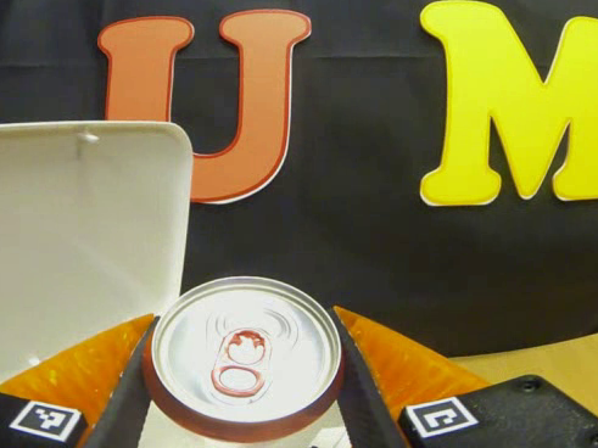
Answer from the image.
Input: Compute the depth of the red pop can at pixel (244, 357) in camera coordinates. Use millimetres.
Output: approx. 120 millimetres
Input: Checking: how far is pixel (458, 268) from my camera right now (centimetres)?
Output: approx. 51.2 centimetres
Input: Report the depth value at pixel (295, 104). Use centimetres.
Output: approx. 46.8 centimetres
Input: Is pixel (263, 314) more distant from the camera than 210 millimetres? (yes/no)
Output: no
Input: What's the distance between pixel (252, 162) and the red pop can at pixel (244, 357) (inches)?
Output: approx. 15.3 inches
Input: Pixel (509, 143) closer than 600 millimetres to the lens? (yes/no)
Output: yes
